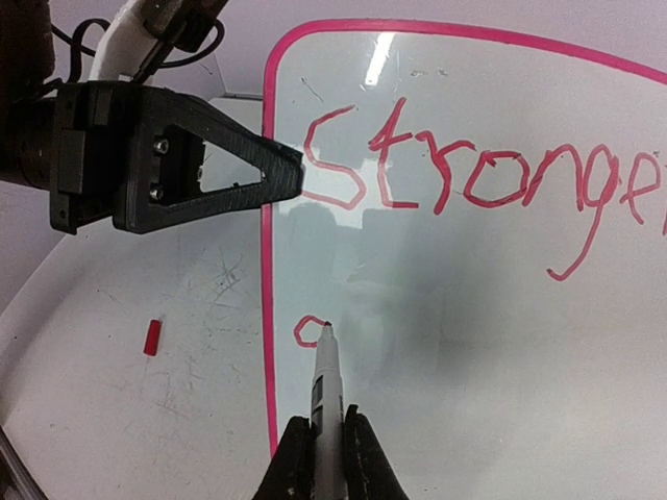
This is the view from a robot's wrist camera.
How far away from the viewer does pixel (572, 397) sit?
I'd say 15.8 cm.

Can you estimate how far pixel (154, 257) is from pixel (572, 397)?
46.7 cm or so.

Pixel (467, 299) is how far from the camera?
15.9 cm from the camera.

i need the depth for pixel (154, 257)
Estimated at 43.9 cm.

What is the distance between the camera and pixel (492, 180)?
I'd estimate 14.2 cm.

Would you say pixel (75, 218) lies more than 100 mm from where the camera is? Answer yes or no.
Yes.

